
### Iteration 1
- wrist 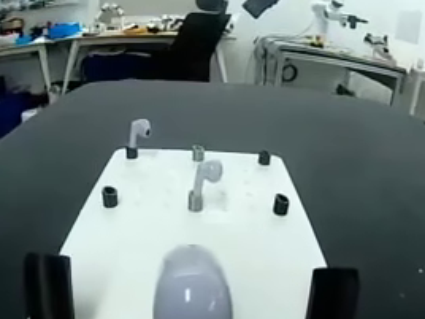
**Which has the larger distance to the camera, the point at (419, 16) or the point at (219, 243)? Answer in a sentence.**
Out of the point at (419, 16) and the point at (219, 243), the one further from the camera is the point at (419, 16).


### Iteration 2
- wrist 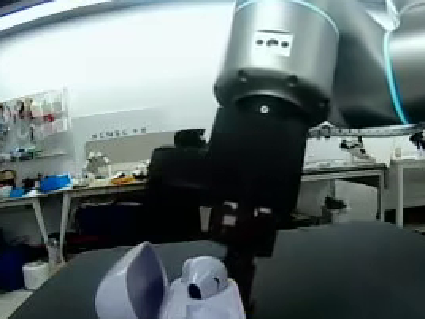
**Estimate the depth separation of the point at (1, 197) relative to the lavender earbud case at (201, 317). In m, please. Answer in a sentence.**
Compared with the lavender earbud case at (201, 317), the point at (1, 197) is farther from the lens by 2.513 m.

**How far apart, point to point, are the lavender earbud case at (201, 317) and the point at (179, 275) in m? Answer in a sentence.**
The direct distance between the lavender earbud case at (201, 317) and the point at (179, 275) works out to 0.427 m.

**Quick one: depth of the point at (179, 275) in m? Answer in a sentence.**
The camera sees the point at (179, 275) at a depth of 0.493 m.

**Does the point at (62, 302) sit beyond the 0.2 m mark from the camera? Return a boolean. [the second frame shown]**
true

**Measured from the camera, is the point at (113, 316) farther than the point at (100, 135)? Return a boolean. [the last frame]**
false

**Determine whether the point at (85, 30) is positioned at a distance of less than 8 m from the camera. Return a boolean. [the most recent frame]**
true

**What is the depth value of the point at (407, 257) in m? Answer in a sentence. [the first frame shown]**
From where the picture was taken, the point at (407, 257) is about 0.204 m away.

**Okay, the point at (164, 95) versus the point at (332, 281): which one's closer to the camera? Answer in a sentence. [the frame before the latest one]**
Between the point at (164, 95) and the point at (332, 281), the one more in the foreground is the point at (332, 281).

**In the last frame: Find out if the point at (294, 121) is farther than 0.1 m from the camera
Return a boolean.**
true

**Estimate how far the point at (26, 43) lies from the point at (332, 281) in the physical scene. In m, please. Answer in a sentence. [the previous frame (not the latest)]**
The straight-line distance between the point at (332, 281) and the point at (26, 43) is 3.004 m.

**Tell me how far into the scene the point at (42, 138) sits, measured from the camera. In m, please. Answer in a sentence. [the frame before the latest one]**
Looking through the camera, the point at (42, 138) is about 0.363 m away.

